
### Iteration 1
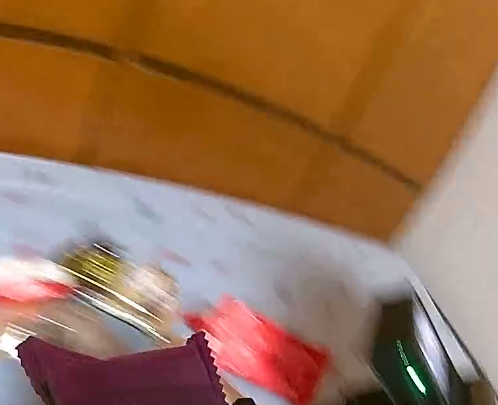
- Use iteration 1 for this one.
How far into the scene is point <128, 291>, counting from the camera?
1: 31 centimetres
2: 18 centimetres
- 1
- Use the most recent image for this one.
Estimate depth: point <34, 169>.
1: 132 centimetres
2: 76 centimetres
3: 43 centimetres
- 3

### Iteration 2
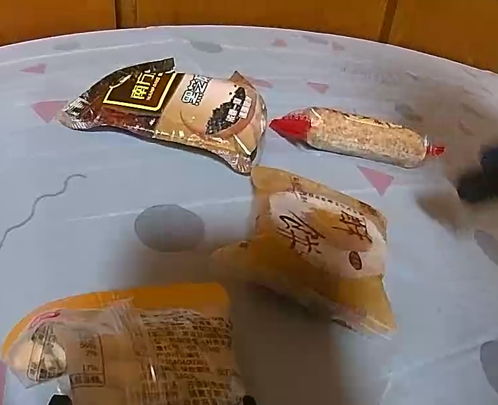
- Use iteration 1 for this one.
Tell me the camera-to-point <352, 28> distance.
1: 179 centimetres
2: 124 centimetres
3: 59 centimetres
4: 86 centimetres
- 3

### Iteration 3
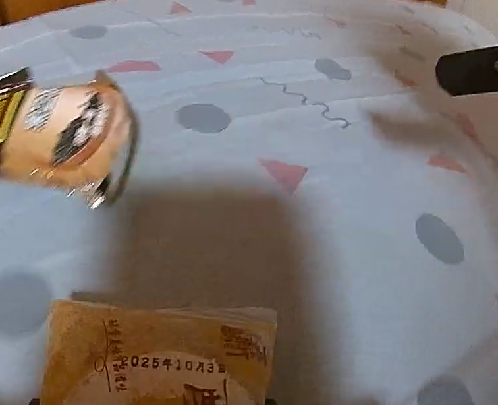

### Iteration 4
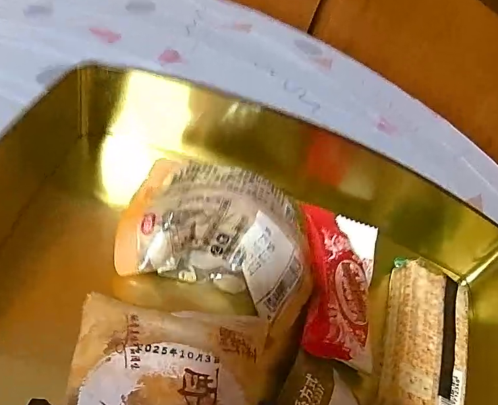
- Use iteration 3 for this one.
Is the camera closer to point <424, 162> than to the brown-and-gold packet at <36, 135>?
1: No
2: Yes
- 1
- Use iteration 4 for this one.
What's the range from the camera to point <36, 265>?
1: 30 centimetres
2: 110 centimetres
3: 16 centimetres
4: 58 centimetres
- 3
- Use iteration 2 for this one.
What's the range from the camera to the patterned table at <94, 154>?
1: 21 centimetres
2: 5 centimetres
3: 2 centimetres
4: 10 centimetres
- 1
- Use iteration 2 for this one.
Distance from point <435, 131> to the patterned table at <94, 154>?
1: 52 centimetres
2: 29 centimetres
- 2
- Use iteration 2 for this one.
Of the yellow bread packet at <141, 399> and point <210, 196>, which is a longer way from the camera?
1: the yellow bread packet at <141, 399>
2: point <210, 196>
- 2
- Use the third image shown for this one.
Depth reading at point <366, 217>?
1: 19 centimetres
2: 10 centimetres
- 1
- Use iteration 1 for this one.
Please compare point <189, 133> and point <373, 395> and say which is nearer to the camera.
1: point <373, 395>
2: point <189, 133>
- 1
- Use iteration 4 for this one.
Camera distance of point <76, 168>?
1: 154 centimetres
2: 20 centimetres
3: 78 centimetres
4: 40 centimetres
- 2
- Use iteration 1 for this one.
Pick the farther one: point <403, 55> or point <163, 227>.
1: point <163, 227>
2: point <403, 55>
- 2
